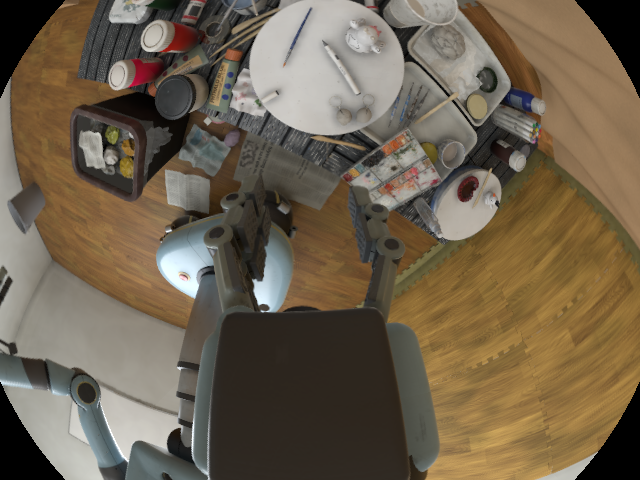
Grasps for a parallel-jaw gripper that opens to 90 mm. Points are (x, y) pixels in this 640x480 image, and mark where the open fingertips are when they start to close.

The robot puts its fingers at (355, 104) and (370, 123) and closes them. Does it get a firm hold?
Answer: Yes

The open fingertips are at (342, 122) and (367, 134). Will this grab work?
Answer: No

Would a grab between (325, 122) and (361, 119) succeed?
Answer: No

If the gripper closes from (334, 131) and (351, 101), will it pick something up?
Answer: Yes

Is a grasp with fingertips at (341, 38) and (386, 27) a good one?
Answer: Yes

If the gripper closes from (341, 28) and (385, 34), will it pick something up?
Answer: Yes

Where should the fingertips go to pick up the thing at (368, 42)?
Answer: [[344, 19], [380, 57]]

